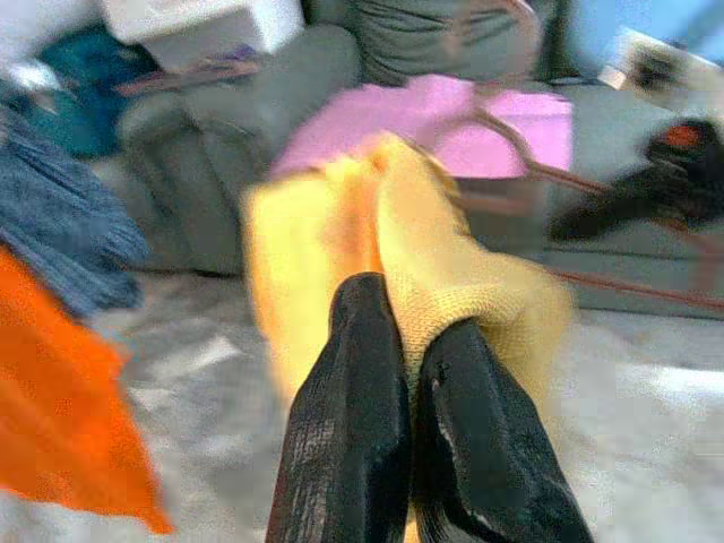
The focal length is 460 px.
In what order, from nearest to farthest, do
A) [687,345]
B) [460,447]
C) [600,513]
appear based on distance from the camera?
[460,447] < [600,513] < [687,345]

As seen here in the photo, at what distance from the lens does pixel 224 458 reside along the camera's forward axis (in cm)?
94.0

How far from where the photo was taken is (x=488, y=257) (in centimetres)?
9.6

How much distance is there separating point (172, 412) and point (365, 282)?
1109 mm

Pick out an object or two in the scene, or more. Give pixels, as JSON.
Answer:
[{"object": "yellow cloth", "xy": [440, 272]}]

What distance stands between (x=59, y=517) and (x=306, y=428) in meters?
1.14

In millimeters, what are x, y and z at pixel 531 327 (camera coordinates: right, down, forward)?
(32, 11, 87)

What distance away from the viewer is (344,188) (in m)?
0.14

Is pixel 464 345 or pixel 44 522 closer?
pixel 464 345

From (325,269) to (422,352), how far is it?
6.5cm

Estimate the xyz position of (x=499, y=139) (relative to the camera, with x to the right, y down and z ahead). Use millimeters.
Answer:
(256, -249, 857)

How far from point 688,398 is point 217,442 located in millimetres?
962

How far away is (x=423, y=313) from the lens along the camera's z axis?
0.07 m

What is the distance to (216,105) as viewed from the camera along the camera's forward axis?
965mm

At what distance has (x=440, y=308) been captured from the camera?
72 mm

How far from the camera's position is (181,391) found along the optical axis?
1.09m

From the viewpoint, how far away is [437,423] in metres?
0.06
